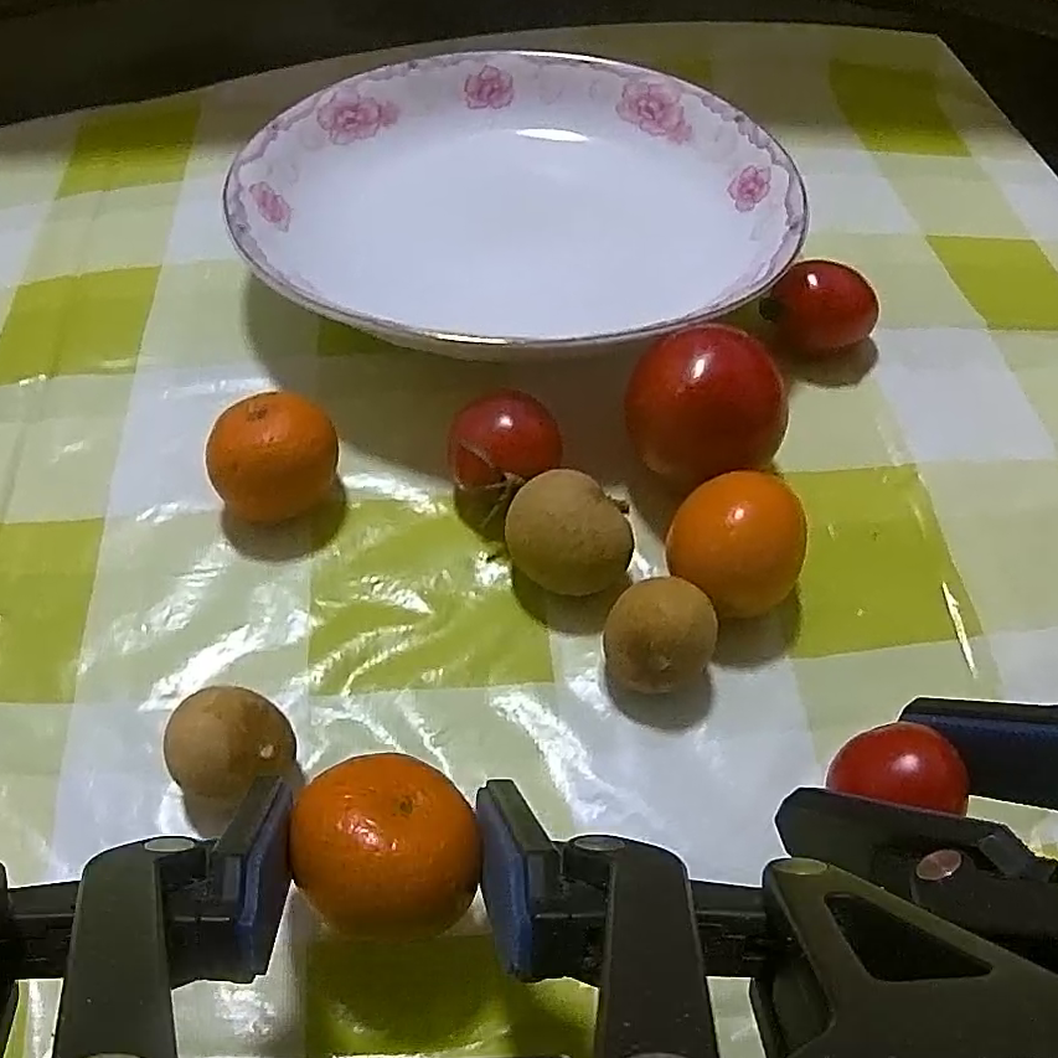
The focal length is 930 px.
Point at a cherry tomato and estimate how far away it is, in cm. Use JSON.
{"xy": [899, 762], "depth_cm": 14.3}
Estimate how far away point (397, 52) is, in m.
0.352
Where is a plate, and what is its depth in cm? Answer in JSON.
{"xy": [493, 202], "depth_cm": 29.5}
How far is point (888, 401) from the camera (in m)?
0.241
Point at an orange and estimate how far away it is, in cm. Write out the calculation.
Location: (382, 835)
Opposite edges: (385, 753), (385, 938)
Span in pixels = 938 − 753 = 185 px
Physical span ≈ 2.9 cm
Depth = focal length × physical span ÷ span in pixels = 930 × 2.9 ÷ 185 = 14.6 cm
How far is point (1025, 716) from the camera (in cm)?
13.2
